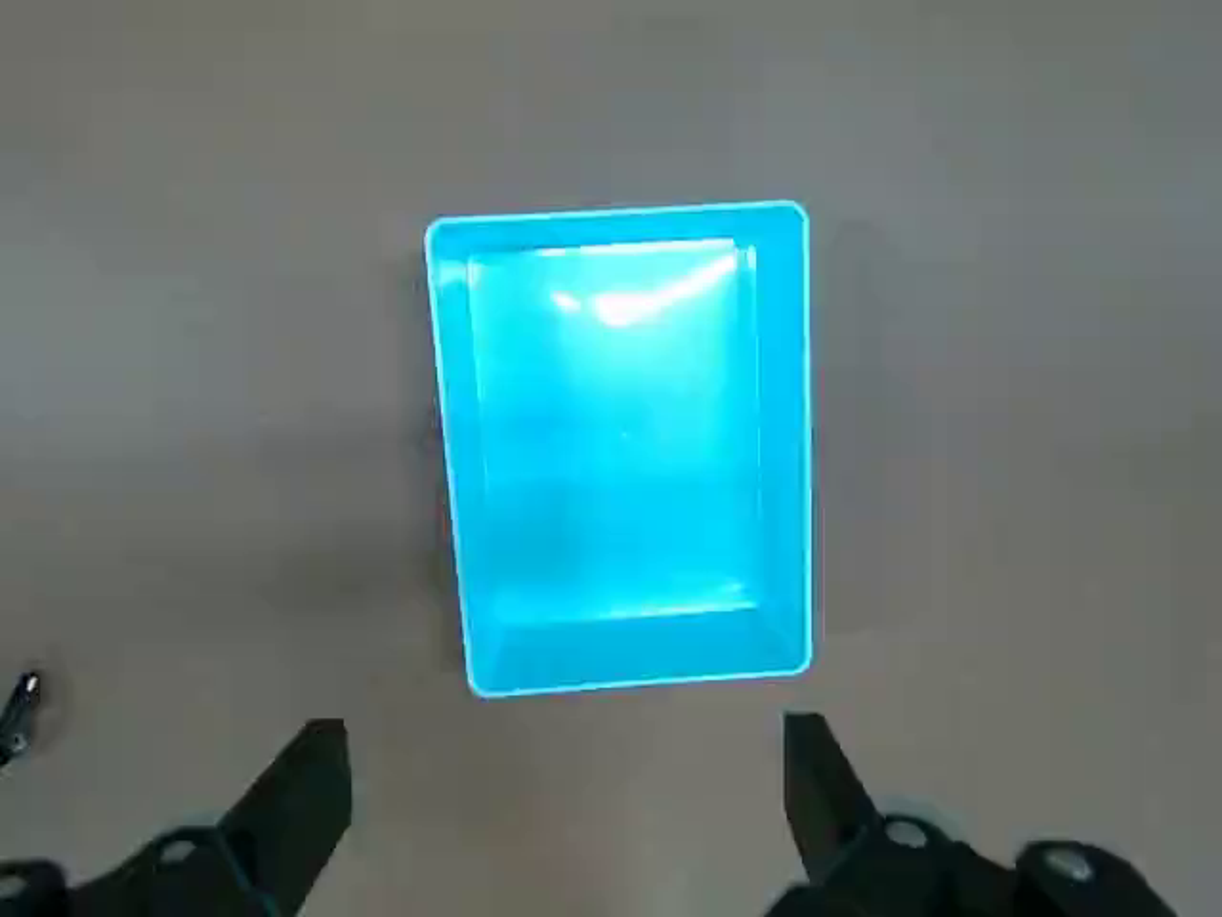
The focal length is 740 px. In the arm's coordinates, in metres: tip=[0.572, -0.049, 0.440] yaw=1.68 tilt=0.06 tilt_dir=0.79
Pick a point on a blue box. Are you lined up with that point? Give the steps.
Blue box: pixel (621, 449)
Where the gripper would land: (584, 444)
Offset right in the image ~ 0.029 m
Offset up in the image ~ -0.005 m
Image right, in the arm's axes = (cos(yaw), sin(yaw)) = (cos(1.68), sin(1.68)) = (-0.109, 0.994)
Image up, in the arm's axes = (-sin(yaw), cos(yaw)) = (-0.994, -0.109)
Move = offset right * image right + offset up * image up = 0.029 * (-0.109, 0.994) + (-0.005) * (-0.994, -0.109) = (0.002, 0.029) m
Goal = tip + move = (0.572, -0.049) + (0.002, 0.029) = (0.574, -0.020) m
Distance to move = sqrt(0.002**2 + 0.029**2) = 0.029 m
Lined up (within 0.02 m)? 0.029 >= 0.02, so no
